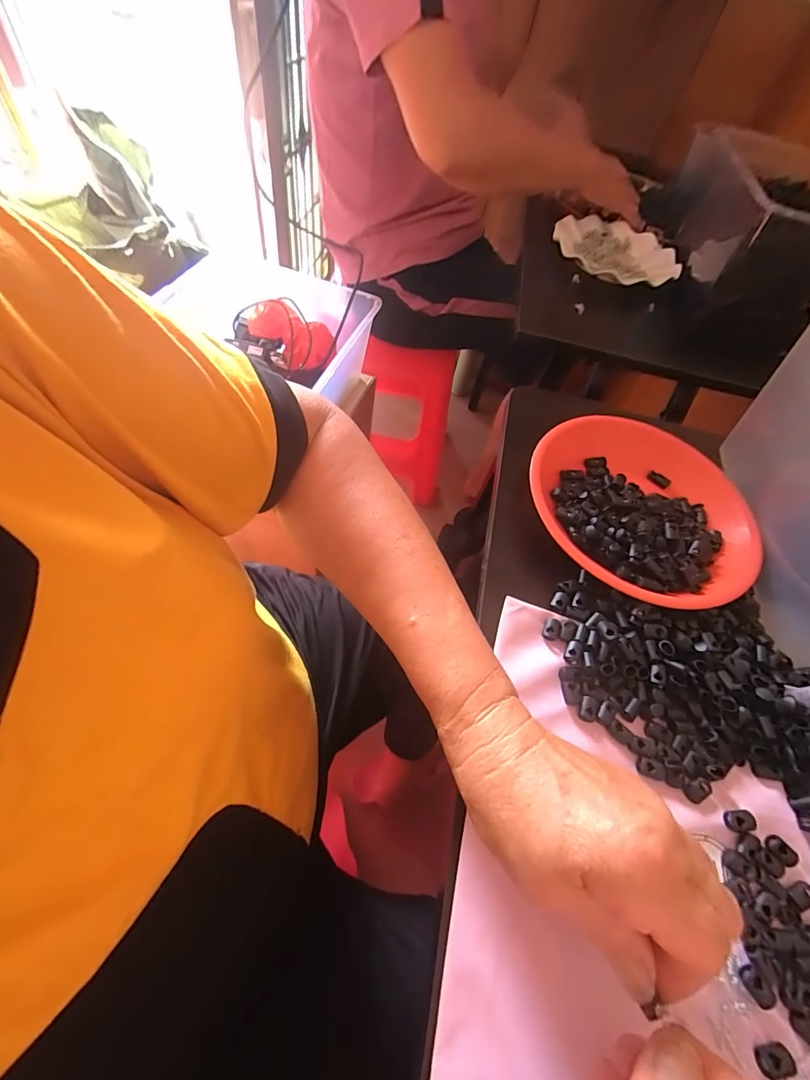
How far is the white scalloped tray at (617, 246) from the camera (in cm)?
64.9
